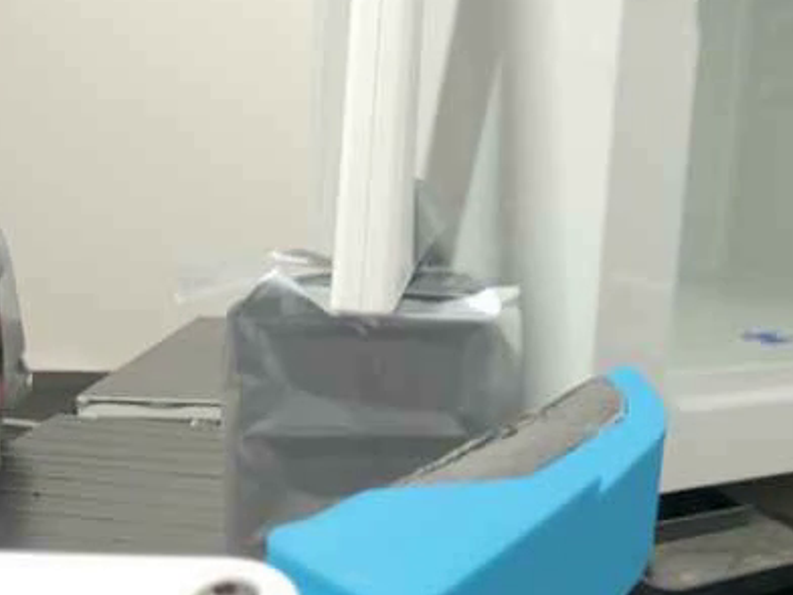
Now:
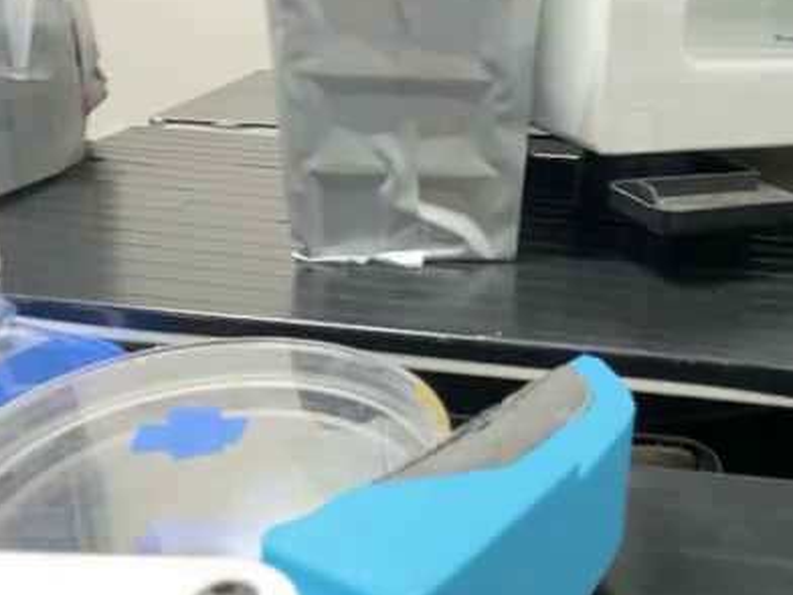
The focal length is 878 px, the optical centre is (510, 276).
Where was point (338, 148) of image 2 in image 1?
[293, 515]
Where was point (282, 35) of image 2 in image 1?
[236, 397]
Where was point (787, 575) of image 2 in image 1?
out of view
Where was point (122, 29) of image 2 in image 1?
[55, 263]
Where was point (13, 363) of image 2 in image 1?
out of view
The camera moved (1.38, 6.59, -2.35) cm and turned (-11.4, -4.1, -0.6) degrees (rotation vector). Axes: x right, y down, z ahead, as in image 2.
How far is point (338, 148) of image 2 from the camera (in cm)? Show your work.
In image 1: (293, 515)
Lens distortion: small
Without the rotation = (293, 515) rotated by (11.4, 4.1, 0.6) degrees = (363, 331)
Parallax in y = 331 - 148 = 183 px
Pixels from centre = 331 - 276 = 55 px
Depth = (focal length · move down - pixels from centre · move ahead) / parallax = (878 · 6.59 - 55 · (-2.35)) / 183 = (5786.02 - (-129.25)) / 183 = 5915.27 / 183 = 32.3 cm
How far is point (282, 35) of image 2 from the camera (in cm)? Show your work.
In image 1: (236, 397)
Lens distortion: small
Without the rotation = (236, 397) rotated by (11.4, 4.1, 0.6) degrees = (305, 218)
Parallax in y = 218 - 35 = 183 px
Pixels from centre = 218 - 276 = -58 px
Depth = (focal length · move down - pixels from centre · move ahead) / parallax = (878 · 6.59 - (-58) · (-2.35)) / 183 = (5786.02 - 136.3) / 183 = 5649.72 / 183 = 30.9 cm
